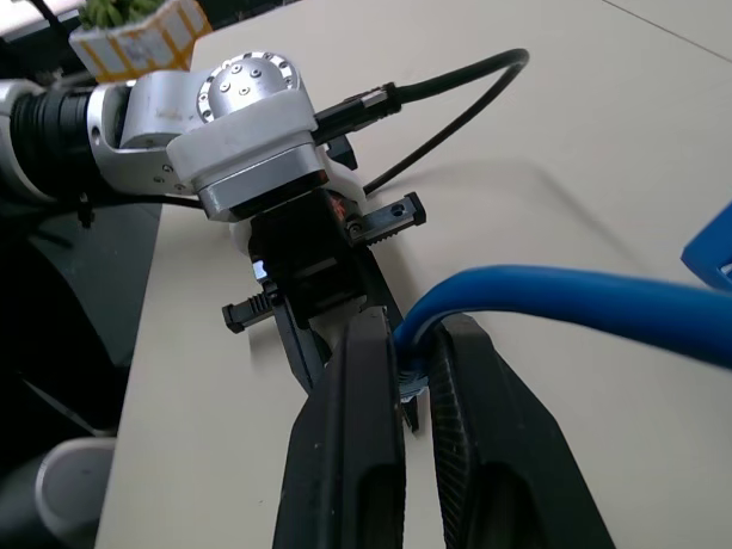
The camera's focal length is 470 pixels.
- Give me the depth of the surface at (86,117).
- Roughly 22.8 cm.
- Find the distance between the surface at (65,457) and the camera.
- Roughly 33.4 cm.
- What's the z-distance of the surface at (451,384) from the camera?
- Roughly 7.0 cm.
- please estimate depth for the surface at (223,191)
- Roughly 14.4 cm.
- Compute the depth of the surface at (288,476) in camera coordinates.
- Roughly 6.1 cm.
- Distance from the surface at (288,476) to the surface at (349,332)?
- Roughly 2.8 cm.
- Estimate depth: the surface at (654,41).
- Roughly 35.7 cm.
